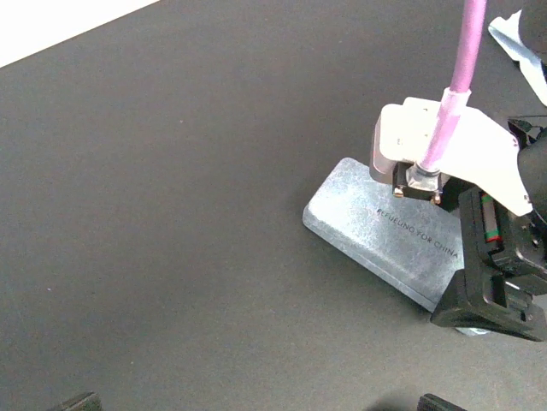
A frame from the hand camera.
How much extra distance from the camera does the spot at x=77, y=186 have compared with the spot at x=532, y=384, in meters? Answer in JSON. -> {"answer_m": 0.055}
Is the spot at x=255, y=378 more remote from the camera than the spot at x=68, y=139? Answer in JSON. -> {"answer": false}
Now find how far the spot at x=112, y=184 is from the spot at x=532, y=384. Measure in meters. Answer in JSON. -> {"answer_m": 0.366}
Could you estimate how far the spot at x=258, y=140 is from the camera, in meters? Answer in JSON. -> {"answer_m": 0.358}
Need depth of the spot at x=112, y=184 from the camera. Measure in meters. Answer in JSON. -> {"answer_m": 0.329}
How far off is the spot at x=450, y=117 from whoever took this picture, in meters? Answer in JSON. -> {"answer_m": 0.165}
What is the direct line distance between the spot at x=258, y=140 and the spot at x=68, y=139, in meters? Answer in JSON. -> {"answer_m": 0.182}
